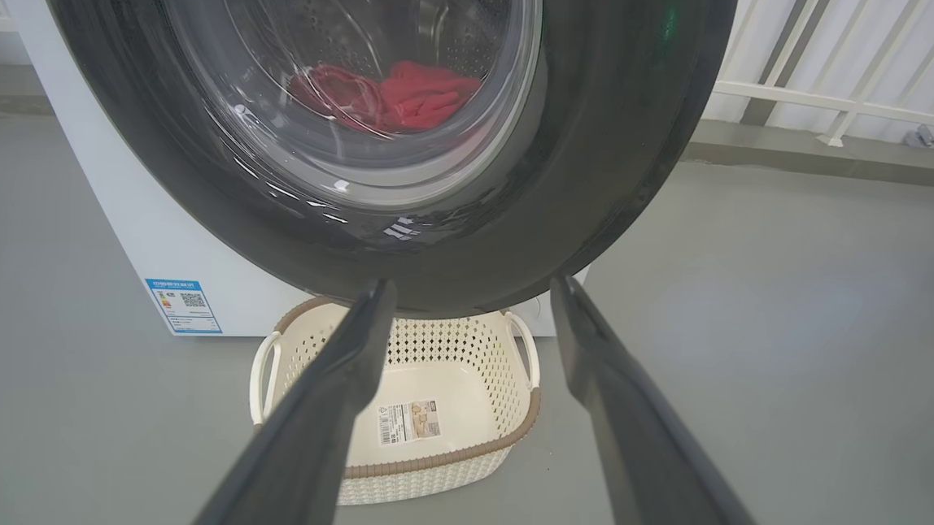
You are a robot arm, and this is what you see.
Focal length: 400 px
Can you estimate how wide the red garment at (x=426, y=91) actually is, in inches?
roughly 2.8 inches
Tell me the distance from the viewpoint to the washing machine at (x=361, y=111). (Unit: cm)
Roughly 47.4 centimetres.
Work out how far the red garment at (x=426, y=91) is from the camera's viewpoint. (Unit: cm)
About 46.3 centimetres.
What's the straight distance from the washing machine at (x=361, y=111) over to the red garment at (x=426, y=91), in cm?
They're about 8.3 centimetres apart.
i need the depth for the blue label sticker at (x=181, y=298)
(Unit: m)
Maybe 0.532 metres.
